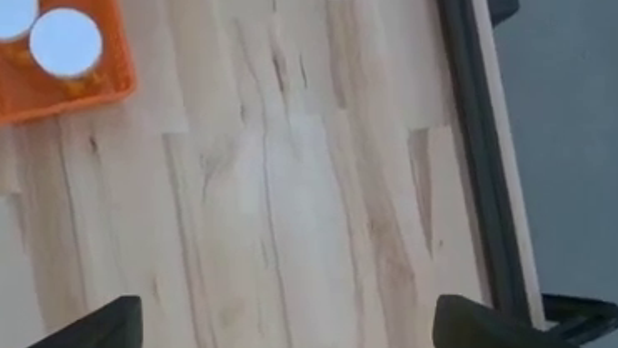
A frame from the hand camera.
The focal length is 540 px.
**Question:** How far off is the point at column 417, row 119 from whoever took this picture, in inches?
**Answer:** 18.5 inches

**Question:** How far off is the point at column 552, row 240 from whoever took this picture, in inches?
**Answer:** 56.3 inches

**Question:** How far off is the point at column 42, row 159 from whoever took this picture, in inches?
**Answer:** 15.3 inches

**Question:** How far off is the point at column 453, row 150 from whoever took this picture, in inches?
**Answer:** 18.7 inches

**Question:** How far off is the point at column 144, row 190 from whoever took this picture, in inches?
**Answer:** 15.9 inches

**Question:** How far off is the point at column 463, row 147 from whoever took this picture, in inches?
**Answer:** 18.8 inches

